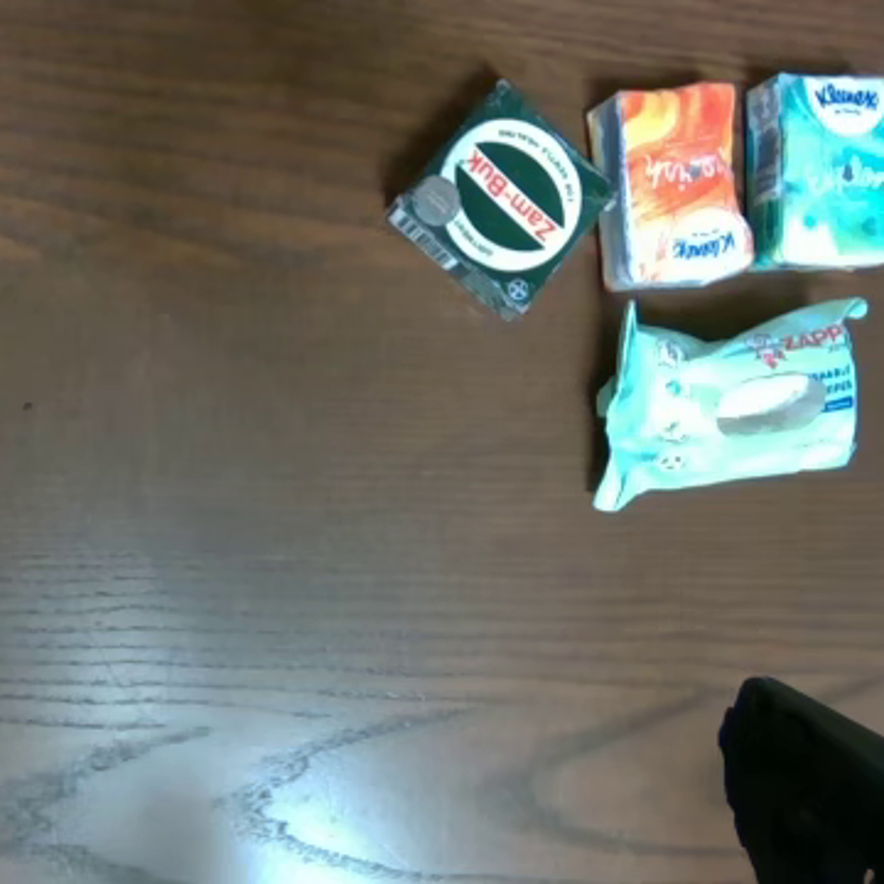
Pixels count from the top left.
Would cropping away the left half of this picture keep the orange pack in view?
1. yes
2. no

1

Which way must the camera pan, right or left, for the orange pack to leave the frame without ever passing the middle?
1. left
2. right

1

